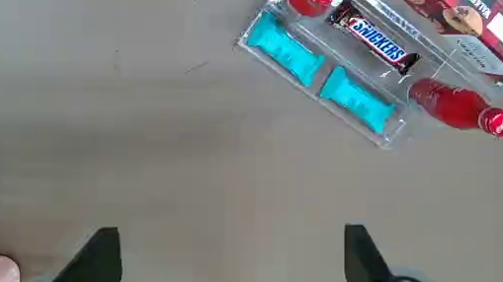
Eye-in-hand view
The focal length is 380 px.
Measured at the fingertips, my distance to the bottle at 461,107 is 0.38 m.
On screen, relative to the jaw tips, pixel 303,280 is lower.
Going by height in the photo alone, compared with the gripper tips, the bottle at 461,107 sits higher.
